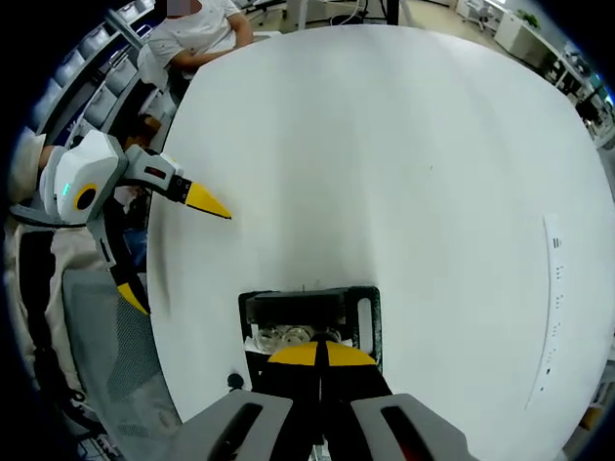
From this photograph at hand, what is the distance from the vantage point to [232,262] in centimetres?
21.1

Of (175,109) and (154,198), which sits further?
(175,109)

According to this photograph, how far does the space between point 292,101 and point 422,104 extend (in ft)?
0.562

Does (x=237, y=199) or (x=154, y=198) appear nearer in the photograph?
(x=237, y=199)

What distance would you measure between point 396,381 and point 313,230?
0.579ft

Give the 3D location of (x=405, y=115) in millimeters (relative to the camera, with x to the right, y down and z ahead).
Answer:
(115, -141, 202)

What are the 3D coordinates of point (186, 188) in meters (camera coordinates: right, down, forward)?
(-0.108, -0.038, 0.161)

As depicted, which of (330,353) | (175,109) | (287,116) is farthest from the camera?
(175,109)

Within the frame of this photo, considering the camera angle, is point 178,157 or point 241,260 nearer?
point 241,260

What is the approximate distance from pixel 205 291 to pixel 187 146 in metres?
0.222

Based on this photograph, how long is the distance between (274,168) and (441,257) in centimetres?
19.7

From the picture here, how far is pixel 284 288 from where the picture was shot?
7.63 inches

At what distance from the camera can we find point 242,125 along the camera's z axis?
9.80 inches

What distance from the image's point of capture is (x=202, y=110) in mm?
283

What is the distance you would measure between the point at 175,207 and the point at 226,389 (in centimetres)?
25.0

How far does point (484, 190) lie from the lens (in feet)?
0.543

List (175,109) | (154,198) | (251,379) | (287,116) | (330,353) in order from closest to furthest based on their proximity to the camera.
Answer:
(330,353) → (251,379) → (287,116) → (154,198) → (175,109)

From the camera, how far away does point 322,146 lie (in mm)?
215

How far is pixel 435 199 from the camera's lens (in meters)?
0.178

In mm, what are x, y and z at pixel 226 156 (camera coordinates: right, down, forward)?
(-105, -96, 243)

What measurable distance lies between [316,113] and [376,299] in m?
0.219

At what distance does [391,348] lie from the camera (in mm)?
160

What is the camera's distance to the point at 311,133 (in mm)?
222
